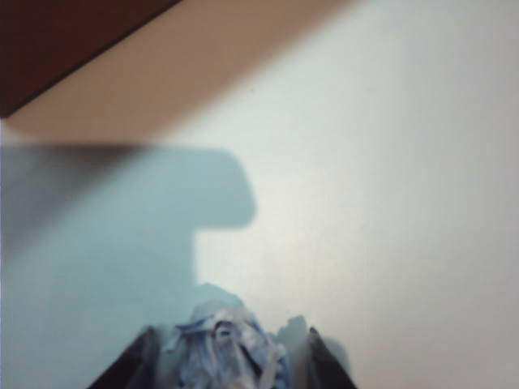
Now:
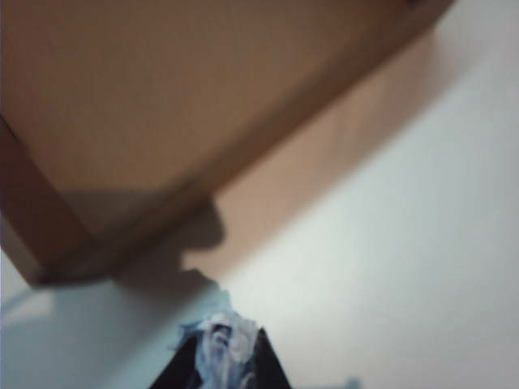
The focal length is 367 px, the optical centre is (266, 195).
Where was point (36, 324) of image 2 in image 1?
out of view
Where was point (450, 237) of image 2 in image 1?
[509, 90]
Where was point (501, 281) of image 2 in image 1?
out of view
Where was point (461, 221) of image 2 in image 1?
out of view
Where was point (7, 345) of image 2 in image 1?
out of view
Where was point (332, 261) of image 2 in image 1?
[342, 120]
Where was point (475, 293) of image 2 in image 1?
out of view
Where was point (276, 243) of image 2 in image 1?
[260, 92]
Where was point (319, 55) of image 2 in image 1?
out of view
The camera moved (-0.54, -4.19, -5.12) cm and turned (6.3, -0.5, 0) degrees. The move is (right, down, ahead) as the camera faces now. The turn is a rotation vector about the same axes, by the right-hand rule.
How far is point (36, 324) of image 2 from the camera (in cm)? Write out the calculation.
Match in image 1: out of view, so can't triangulate
Estimated depth ≈ 15.5 cm
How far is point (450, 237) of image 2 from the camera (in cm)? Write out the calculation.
Match in image 1: (509, 90)
Lens distortion: small
With the camera's turn undone = (509, 90) rotated by (-6.3, 0.5, 0) degrees = (508, 132)
Disparity in y = 132 − 237 = -105 px
Pixels from centre = 132 − 195 = -63 px
Depth = (focal length × move down − pixels from centre × move ahead) ÷ disparity = (367 × (-4.19) − (-63) × (-5.12)) ÷ (-105) = (-1537.73 − 322.56) ÷ (-105) = -1860.29 ÷ (-105) = 17.7 cm
